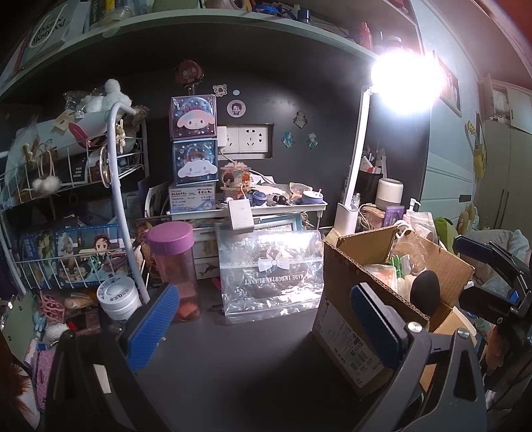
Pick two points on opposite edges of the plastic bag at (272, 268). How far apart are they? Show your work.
True size: about 16.7 cm
Opposite edges: (269, 231), (276, 316)
Size in pixels = sqrt((276 - 269)^2 + (316 - 231)^2) = 85 px
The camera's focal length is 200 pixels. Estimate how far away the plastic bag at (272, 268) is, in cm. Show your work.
Depth = focal length * true size / size in pixels = 200 * 16.7 / 85 = 39.3 cm
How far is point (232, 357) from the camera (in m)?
0.259
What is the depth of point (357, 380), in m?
0.190
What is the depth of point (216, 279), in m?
0.434
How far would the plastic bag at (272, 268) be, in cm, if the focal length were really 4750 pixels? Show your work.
Depth = focal length * true size / size in pixels = 4750 * 16.7 / 85 = 933.2 cm
